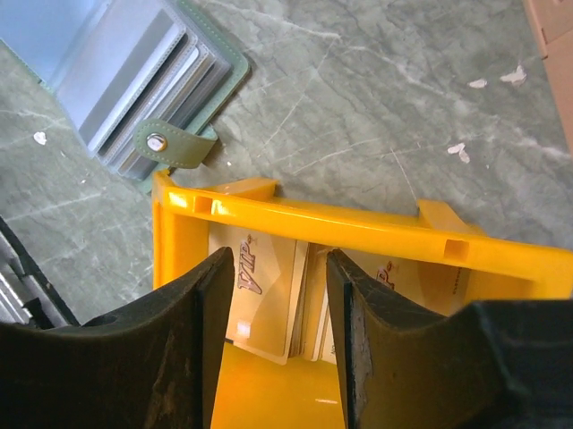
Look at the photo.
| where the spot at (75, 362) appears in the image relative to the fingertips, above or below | Below. |
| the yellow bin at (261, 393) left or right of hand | Left. |
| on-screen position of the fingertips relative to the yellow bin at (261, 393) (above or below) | Above. |
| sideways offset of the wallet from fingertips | 77 mm left. |
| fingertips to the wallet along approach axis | 89 mm. |
